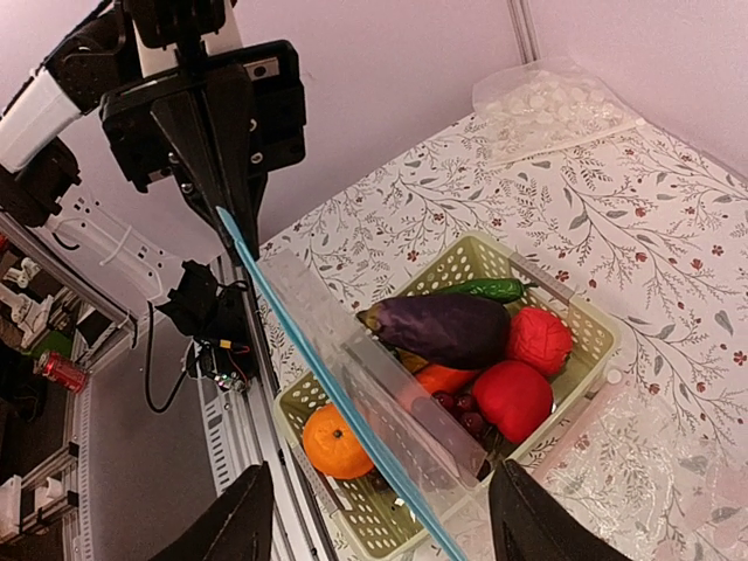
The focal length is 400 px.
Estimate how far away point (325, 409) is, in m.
0.344
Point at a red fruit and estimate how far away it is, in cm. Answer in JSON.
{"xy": [512, 392], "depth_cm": 31.6}
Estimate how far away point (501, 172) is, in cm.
58.5
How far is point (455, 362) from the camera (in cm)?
35.9
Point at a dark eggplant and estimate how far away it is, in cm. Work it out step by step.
Location: (452, 330)
Endpoints: (369, 309), (506, 341)
Apparent size = √((506 − 369)² + (341 − 309)²) = 141 px
Real size ≈ 13.4 cm
Depth = focal length × real size ÷ apparent size = 400 × 13.4 ÷ 141 = 38.0 cm
